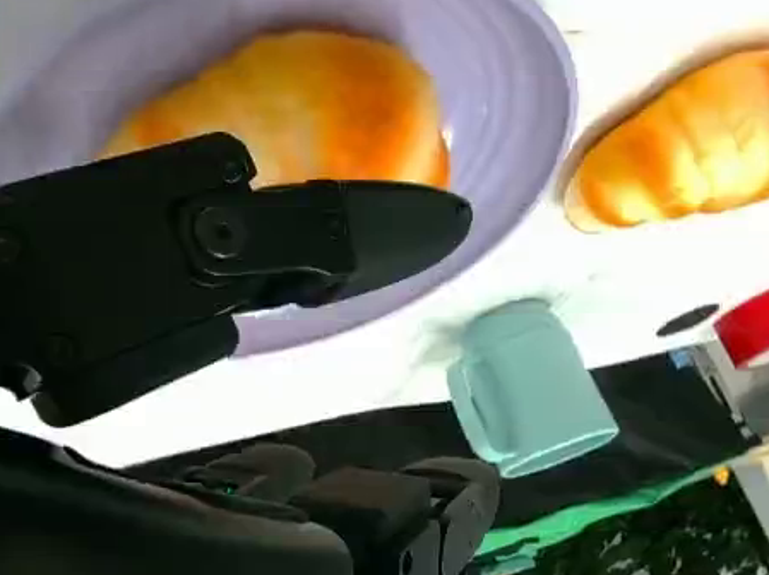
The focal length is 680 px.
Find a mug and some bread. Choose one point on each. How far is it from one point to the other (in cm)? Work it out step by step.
Mug: at (530, 406), depth ≈ 39.7 cm
Bread: at (324, 105), depth ≈ 16.7 cm
Offset across the image ≈ 13.7 cm
Depth offset = 39.7 - 16.7 = 23.0 cm
Total distance = √(offset across the image² + depth offset²) = √(13.7² + 23.0²) = 26.8 cm
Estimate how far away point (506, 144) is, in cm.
24.1
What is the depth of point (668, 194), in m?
0.267
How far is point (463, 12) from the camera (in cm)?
17.9
